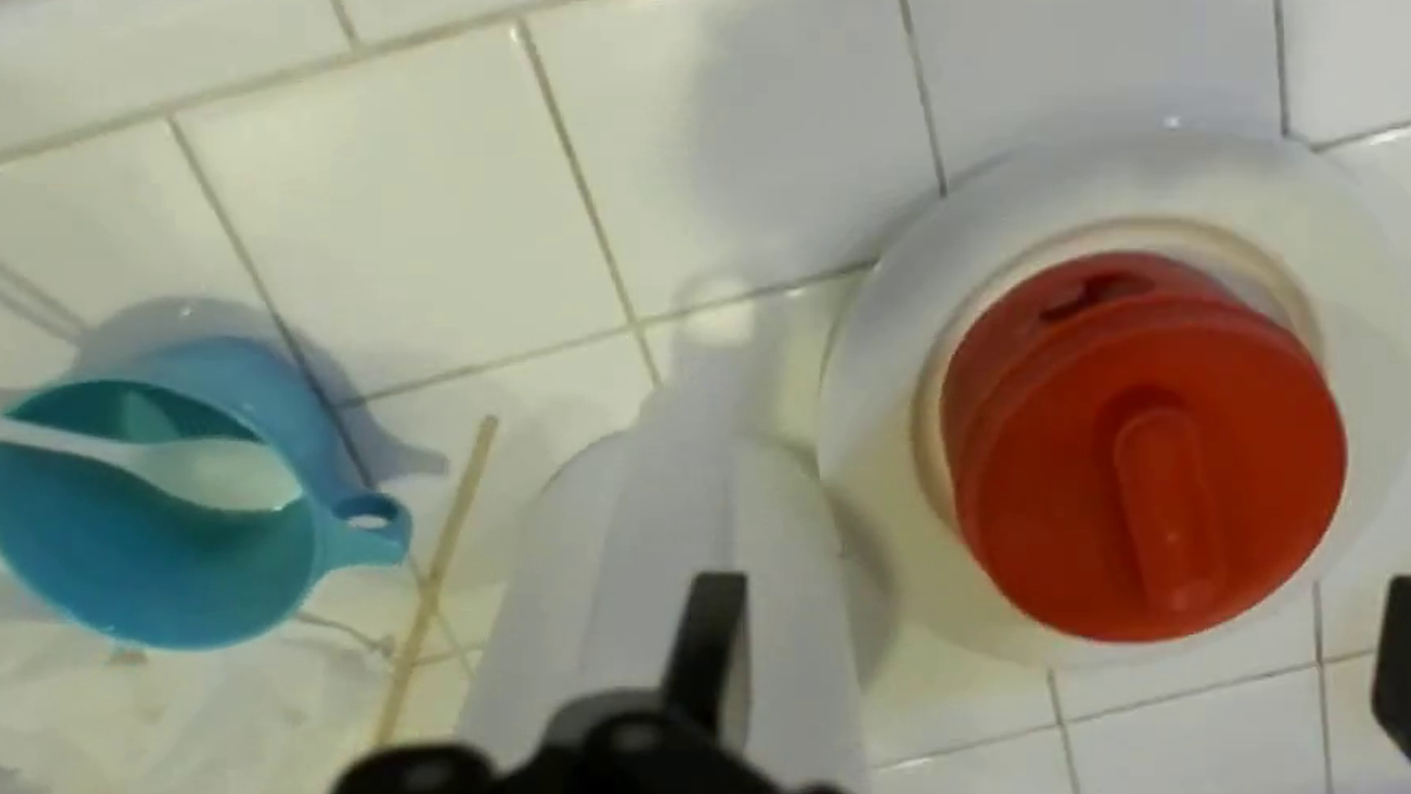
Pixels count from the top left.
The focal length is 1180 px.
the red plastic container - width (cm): 11.1
